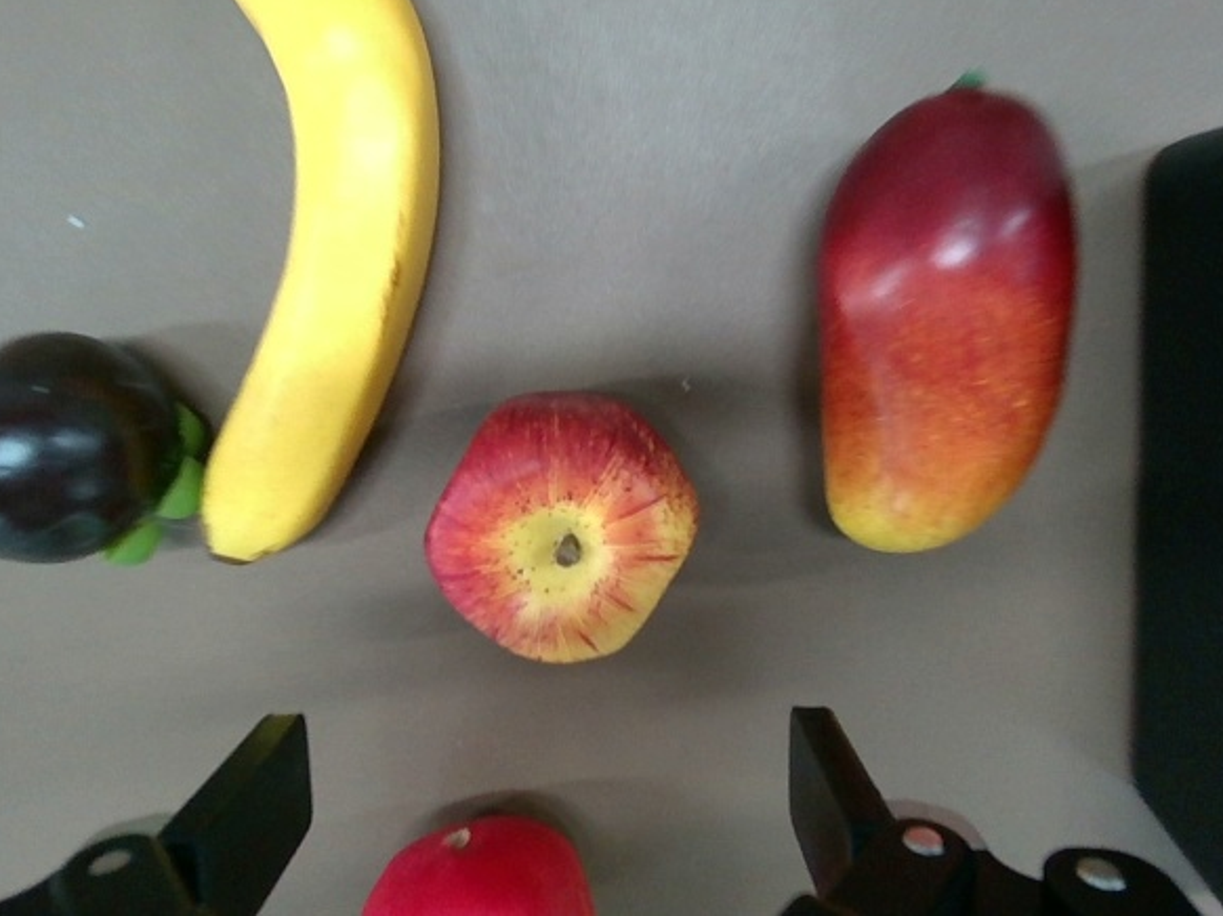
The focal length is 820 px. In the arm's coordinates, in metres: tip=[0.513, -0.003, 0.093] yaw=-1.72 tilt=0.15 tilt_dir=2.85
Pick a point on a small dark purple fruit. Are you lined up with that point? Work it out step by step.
Small dark purple fruit: pixel (53, 446)
Where the gripper would land: (566, 639)
Offset right in the picture ≈ -0.128 m
Offset up in the picture ≈ 0.049 m
Picture right, in the arm's axes = (cos(yaw), sin(yaw)) = (cos(-1.72), sin(-1.72)) = (-0.149, -0.989)
Picture up, in the arm's axes = (-sin(yaw), cos(yaw)) = (0.989, -0.149)
Move = offset right * picture right + offset up * picture up = -0.128 * (-0.149, -0.989) + 0.049 * (0.989, -0.149) = (0.068, 0.119) m
Target = tip + move = (0.513, -0.003) + (0.068, 0.119) = (0.581, 0.116) m
Length of the move = sqrt(0.068^2 + 0.119^2) = 0.137 m
Lined up (within 0.02 m)? 0.137 >= 0.02, so no
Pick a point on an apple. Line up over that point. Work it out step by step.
Apple: pixel (560, 555)
Where the gripper would land: (566, 639)
Offset right in the picture ≈ -0.001 m
Offset up in the picture ≈ 0.020 m
Picture right, in the arm's axes = (cos(yaw), sin(yaw)) = (cos(-1.72), sin(-1.72)) = (-0.149, -0.989)
Picture up, in the arm's axes = (-sin(yaw), cos(yaw)) = (0.989, -0.149)
Move = offset right * picture right + offset up * picture up = -0.001 * (-0.149, -0.989) + 0.020 * (0.989, -0.149) = (0.020, -0.002) m
Target = tip + move = (0.513, -0.003) + (0.020, -0.002) = (0.533, -0.005) m
Length of the move = sqrt(0.020^2 + (-0.002)^2) = 0.02010 m
Lined up to begin with (within 0.02 m)? 0.02010 >= 0.02, so no
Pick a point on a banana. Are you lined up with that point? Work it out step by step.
Banana: pixel (326, 221)
Where the gripper would land: (566, 639)
Offset right in the picture ≈ -0.058 m
Offset up in the picture ≈ 0.102 m
Picture right, in the arm's axes = (cos(yaw), sin(yaw)) = (cos(-1.72), sin(-1.72)) = (-0.149, -0.989)
Picture up, in the arm's axes = (-sin(yaw), cos(yaw)) = (0.989, -0.149)
Move = offset right * picture right + offset up * picture up = -0.058 * (-0.149, -0.989) + 0.102 * (0.989, -0.149) = (0.110, 0.042) m
Target = tip + move = (0.513, -0.003) + (0.110, 0.042) = (0.623, 0.039) m
Length of the move = sqrt(0.110^2 + 0.042^2) = 0.118 m
Lined up (within 0.02 m)? 0.118 >= 0.02, so no
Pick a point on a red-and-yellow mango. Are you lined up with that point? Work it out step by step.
Red-and-yellow mango: pixel (946, 318)
Where the gripper would land: (566, 639)
Offset right in the picture ≈ 0.091 m
Offset up in the picture ≈ 0.076 m
Picture right, in the arm's axes = (cos(yaw), sin(yaw)) = (cos(-1.72), sin(-1.72)) = (-0.149, -0.989)
Picture up, in the arm's axes = (-sin(yaw), cos(yaw)) = (0.989, -0.149)
Move = offset right * picture right + offset up * picture up = 0.091 * (-0.149, -0.989) + 0.076 * (0.989, -0.149) = (0.062, -0.101) m
Target = tip + move = (0.513, -0.003) + (0.062, -0.101) = (0.575, -0.104) m
Length of the move = sqrt(0.062^2 + (-0.101)^2) = 0.119 m
Lined up (within 0.02 m)? 0.119 >= 0.02, so no
